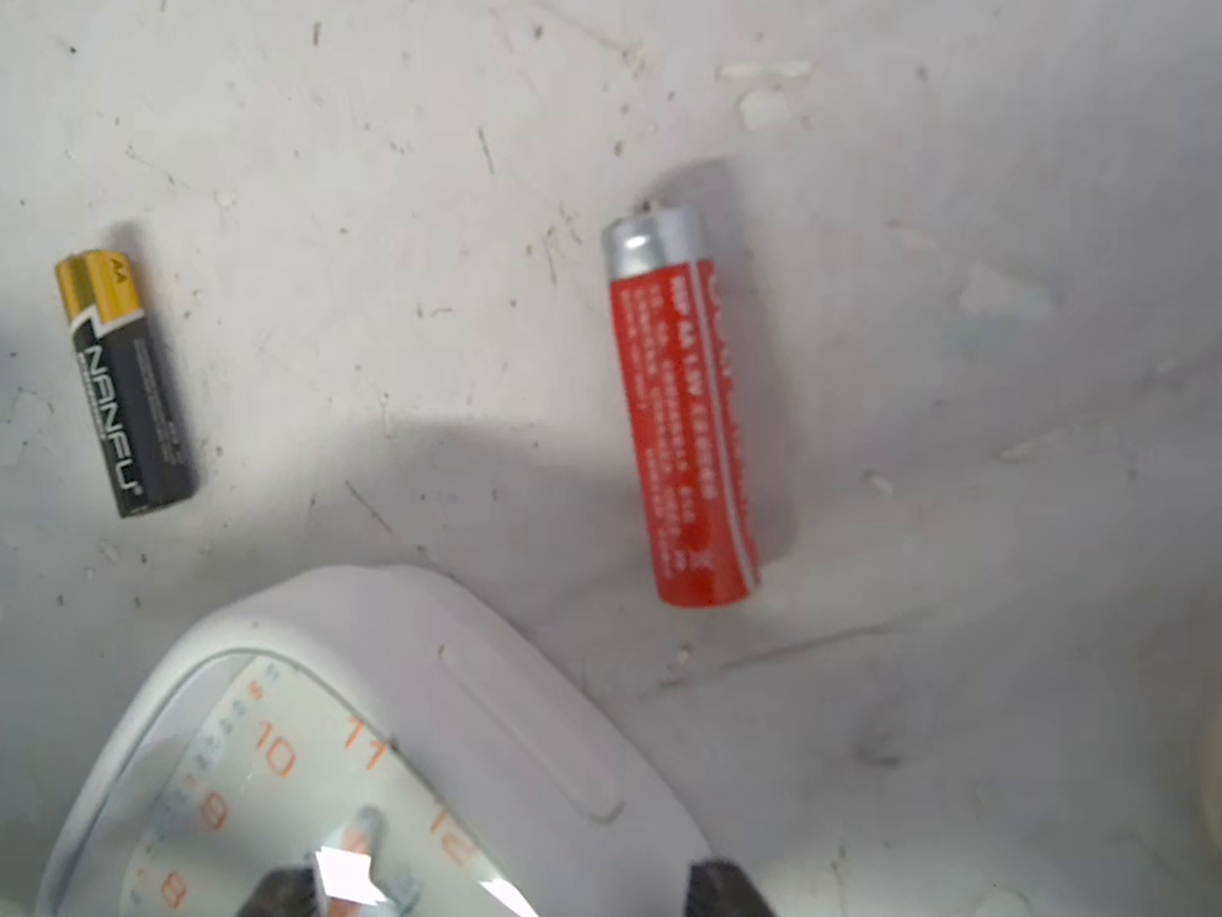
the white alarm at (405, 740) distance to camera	4 inches.
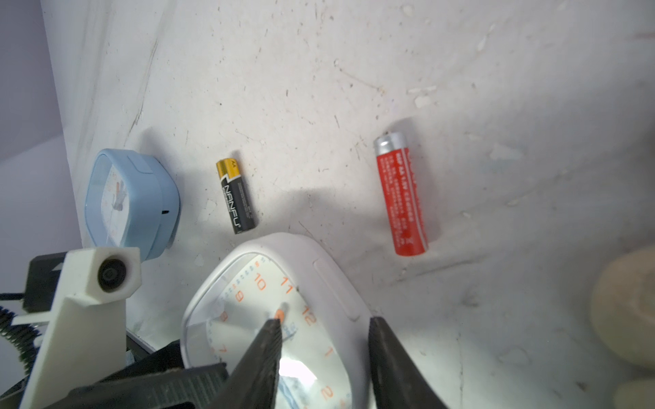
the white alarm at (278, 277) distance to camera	4 inches.
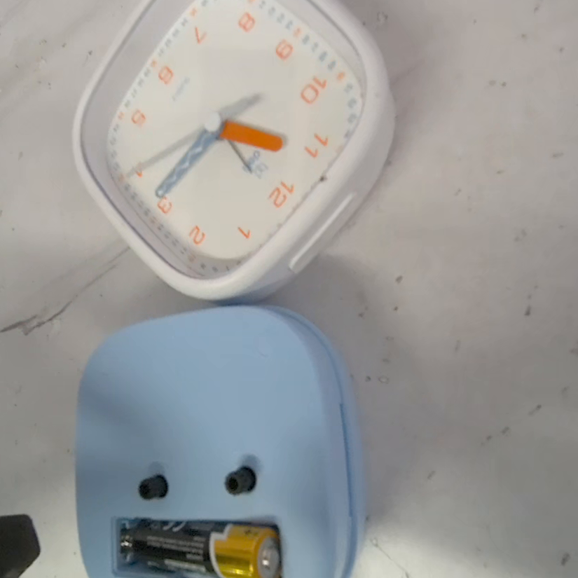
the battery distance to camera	5 inches.
